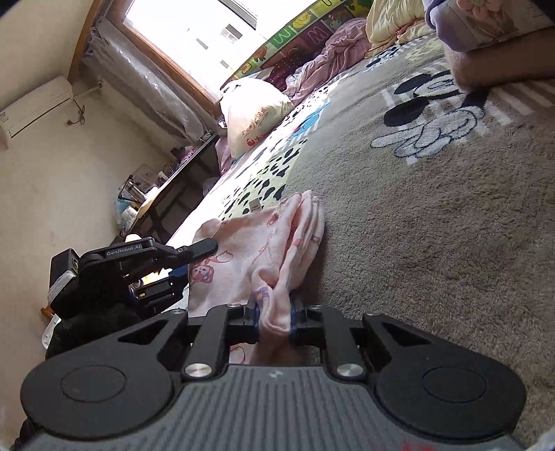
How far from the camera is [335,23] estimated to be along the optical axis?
3.627 ft

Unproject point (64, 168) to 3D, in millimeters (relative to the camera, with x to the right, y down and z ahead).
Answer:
(-1708, -533, 1533)

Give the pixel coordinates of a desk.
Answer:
(167, 194)

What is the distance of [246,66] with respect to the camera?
1.447 m

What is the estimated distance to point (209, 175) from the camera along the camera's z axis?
7.371 ft

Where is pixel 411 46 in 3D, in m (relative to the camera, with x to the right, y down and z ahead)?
(0.372, -0.508, 0.488)

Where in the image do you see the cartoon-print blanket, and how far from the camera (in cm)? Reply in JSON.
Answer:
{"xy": [434, 226], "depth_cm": 13.3}

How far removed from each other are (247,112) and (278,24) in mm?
855

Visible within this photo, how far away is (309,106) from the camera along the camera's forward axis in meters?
0.815

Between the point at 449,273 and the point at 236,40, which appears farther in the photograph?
the point at 236,40

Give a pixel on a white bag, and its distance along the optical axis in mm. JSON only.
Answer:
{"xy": [253, 115], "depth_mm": 1035}

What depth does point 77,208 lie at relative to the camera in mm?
1559

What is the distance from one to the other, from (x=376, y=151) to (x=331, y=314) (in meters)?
0.219

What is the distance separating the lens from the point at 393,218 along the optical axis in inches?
6.47

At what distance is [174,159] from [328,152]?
220.2 centimetres

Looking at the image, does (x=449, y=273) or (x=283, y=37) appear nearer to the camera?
(x=449, y=273)

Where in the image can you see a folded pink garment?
[250, 250]

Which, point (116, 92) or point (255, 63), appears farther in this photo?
point (116, 92)

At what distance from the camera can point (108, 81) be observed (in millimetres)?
1676

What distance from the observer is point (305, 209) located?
0.651 ft

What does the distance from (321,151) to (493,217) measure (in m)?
0.292
